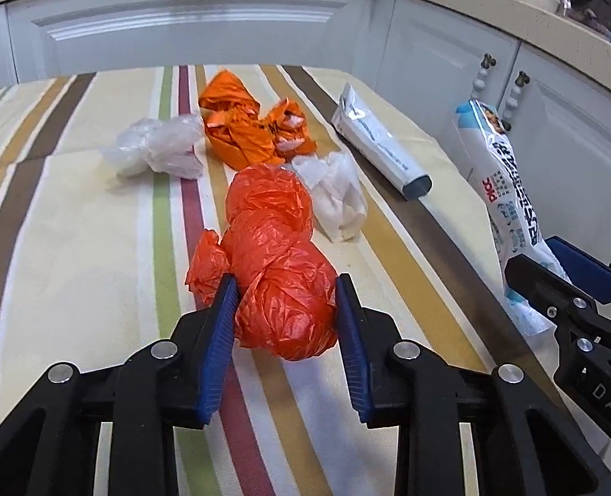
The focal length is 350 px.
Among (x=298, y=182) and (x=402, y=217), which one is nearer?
(x=298, y=182)

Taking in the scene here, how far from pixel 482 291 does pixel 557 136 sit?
407 mm

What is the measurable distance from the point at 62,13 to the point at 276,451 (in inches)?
27.26

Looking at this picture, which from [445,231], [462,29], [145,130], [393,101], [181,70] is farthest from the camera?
[393,101]

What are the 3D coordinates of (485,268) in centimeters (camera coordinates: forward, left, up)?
(21.1, -11.9, -1.7)

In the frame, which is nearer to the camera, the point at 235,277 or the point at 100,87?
the point at 235,277

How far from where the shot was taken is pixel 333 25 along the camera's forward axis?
66.7 centimetres

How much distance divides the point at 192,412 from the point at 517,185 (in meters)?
0.169

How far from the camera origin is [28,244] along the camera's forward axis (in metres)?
0.167

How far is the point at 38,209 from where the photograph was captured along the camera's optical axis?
187mm

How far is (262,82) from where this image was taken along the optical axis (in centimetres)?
37.6

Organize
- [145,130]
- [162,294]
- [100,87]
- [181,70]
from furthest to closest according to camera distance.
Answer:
[181,70] → [100,87] → [145,130] → [162,294]

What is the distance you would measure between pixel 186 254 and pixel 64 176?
12.7cm

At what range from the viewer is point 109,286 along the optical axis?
16.3 cm

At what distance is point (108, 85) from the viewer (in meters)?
0.330

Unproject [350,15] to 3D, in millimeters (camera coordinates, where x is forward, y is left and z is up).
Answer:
(664, -111, 521)

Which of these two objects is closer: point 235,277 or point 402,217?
point 235,277

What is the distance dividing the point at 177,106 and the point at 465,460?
0.356 meters

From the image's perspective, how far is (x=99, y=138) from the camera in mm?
252

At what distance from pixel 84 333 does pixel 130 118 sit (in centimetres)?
22.0

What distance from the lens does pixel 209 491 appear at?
10.8 cm

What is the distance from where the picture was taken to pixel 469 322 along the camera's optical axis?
0.591ft

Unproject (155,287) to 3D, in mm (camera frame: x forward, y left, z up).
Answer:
(169, 77, -22)
